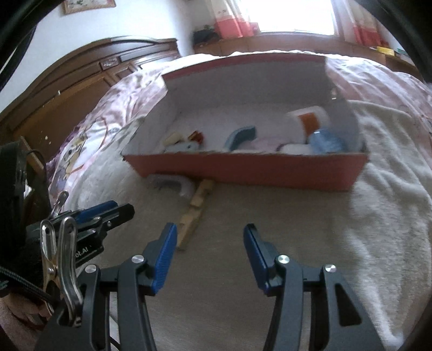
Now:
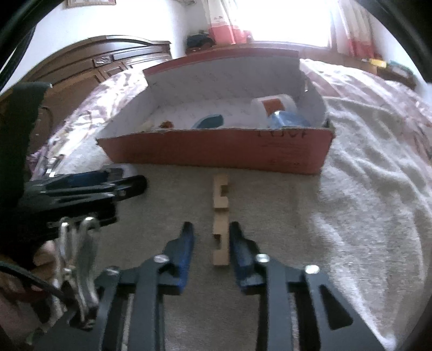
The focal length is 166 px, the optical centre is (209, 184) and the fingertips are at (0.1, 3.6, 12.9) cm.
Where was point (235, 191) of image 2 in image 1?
[273, 209]
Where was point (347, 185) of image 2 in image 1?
[374, 199]
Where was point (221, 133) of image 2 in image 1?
[266, 157]
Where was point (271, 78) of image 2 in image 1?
[298, 85]
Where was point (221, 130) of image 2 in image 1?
[267, 155]
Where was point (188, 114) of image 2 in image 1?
[215, 122]
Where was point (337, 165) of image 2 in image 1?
[365, 180]
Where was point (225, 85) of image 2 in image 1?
[251, 90]
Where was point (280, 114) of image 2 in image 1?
[321, 135]
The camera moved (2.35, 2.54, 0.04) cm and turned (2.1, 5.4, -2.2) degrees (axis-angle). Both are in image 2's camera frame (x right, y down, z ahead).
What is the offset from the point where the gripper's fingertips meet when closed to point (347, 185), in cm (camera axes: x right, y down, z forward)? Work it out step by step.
Match in image 1: (374, 199)
Lens distortion: too large to triangulate
Depth ~ 11.7 cm
Right of the camera ~ 13.2 cm
Down from the camera ~ 0.0 cm
Offset = (right, down, depth) - fingertips = (13.2, 0.0, 11.7) - (0.1, 3.6, 12.9) = (13.1, -3.6, -1.2) cm
Between the fingers? no
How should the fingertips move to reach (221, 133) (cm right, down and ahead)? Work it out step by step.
Match in image 1: (266, 157)
Lens distortion: small
Corrected for the turn = (266, 157) rotated by (-2.1, -5.4, 2.2) degrees = (250, 166)
Disparity in y = 166 - 133 = 33 px
Pixels from centre = 166 - 184 = -18 px
Depth = (focal length * move down - pixels from centre * move ahead) / disparity = (166 * 2.54 - (-18) * 0.04) / 33 = (421.64 - (-0.72)) / 33 = 422.36 / 33 = 12.8 cm
Right of the camera ~ 1.0 cm
Down from the camera ~ -4.1 cm
Offset = (right, down, depth) - fingertips = (1.0, -4.1, 12.8) - (0.1, 3.6, 12.9) = (0.9, -7.7, -0.1) cm
Between the fingers? no
